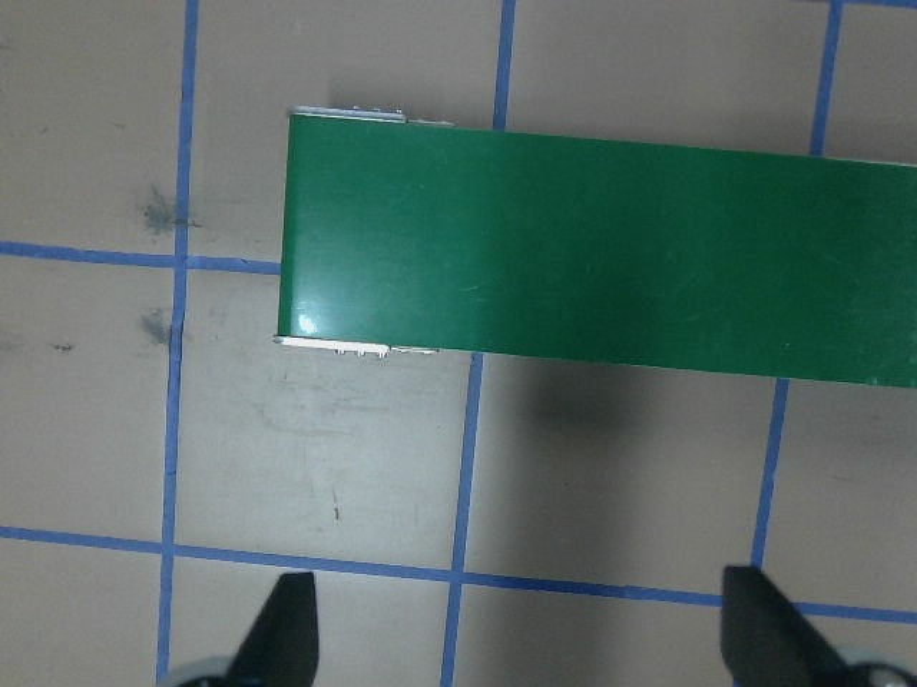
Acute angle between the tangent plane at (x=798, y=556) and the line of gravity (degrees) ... 90 deg
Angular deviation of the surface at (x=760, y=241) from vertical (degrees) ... 89 deg
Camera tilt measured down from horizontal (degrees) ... 84 deg
